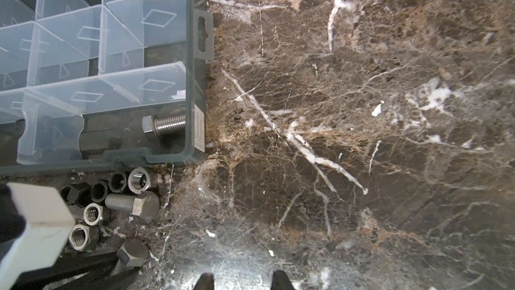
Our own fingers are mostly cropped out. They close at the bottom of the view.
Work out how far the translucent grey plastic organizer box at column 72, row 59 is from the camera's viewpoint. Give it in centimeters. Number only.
21.9
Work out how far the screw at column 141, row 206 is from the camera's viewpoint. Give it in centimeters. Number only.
18.1
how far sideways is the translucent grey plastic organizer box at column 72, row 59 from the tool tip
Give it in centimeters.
18.0 left
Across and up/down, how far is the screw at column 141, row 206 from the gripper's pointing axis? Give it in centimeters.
8.8 left; 2.4 down
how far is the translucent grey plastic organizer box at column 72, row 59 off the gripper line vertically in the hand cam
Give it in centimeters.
8.3 up
